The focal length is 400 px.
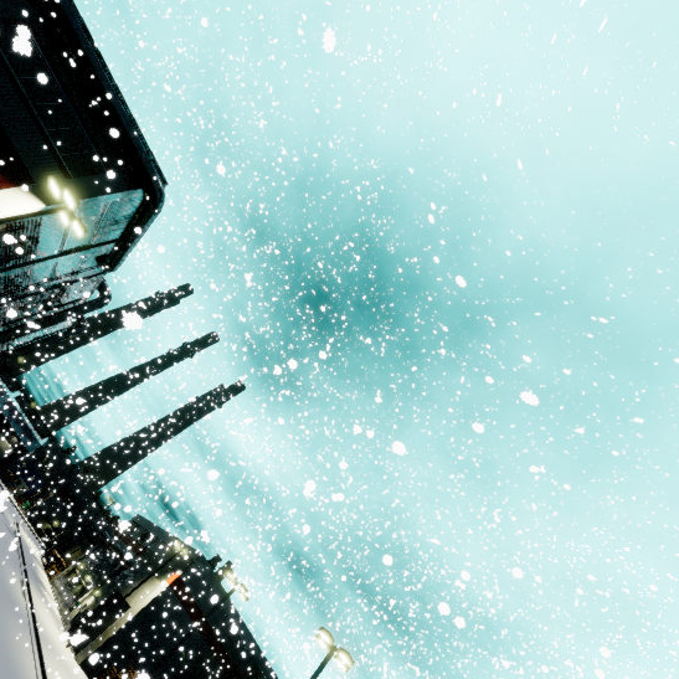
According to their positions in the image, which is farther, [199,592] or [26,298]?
[199,592]

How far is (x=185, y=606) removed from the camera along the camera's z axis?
3521 cm

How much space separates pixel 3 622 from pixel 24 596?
11.4 metres

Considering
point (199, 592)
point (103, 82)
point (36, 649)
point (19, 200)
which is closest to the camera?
point (19, 200)

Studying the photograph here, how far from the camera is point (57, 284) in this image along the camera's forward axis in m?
30.5

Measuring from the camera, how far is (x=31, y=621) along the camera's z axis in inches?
1009

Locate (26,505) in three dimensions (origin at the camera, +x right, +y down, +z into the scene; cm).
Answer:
(-5778, 3067, 7280)

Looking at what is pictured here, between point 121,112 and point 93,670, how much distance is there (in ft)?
128

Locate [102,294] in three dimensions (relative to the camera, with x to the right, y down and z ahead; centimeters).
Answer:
(-2218, -414, 3711)

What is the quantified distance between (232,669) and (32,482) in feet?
212

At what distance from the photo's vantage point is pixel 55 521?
237 ft

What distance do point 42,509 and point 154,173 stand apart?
259 feet

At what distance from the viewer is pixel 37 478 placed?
78.0m

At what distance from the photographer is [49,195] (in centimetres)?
1731

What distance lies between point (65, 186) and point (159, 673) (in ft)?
125

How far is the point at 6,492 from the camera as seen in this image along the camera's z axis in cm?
751

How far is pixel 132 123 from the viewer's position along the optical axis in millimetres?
20373

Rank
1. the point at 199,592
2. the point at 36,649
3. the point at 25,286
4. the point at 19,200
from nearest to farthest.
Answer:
the point at 19,200 → the point at 36,649 → the point at 25,286 → the point at 199,592

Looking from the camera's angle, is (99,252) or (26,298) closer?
(99,252)

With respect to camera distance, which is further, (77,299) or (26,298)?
(77,299)

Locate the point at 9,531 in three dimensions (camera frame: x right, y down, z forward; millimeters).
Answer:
(-35624, 20718, 42491)

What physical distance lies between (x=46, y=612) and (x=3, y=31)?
38.3 m

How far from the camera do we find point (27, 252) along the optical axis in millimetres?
21747
